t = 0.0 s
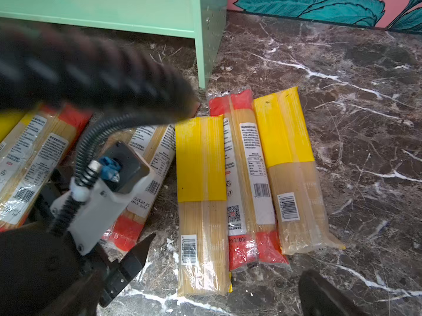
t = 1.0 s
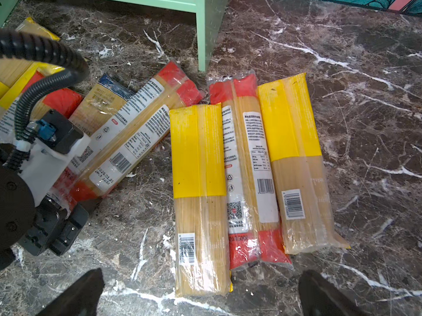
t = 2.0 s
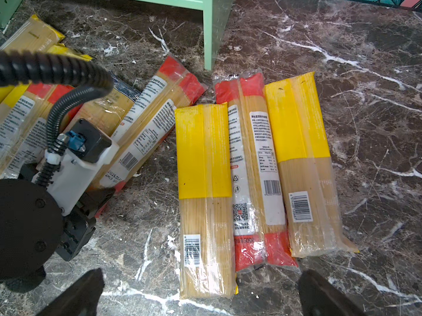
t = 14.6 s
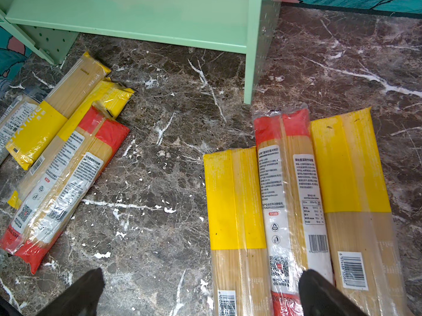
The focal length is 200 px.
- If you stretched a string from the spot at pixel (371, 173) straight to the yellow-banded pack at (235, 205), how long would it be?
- It's about 18.8 cm.
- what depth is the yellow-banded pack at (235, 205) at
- It's roughly 29.0 cm from the lens.
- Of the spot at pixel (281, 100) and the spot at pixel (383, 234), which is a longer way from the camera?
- The spot at pixel (281, 100) sits farther back.
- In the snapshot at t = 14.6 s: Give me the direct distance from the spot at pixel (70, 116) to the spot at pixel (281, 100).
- My estimate is 42.4 cm.
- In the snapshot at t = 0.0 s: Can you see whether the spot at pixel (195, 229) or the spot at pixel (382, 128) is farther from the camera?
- The more distant is the spot at pixel (382, 128).
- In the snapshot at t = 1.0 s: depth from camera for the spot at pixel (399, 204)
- It's about 31.6 cm away.
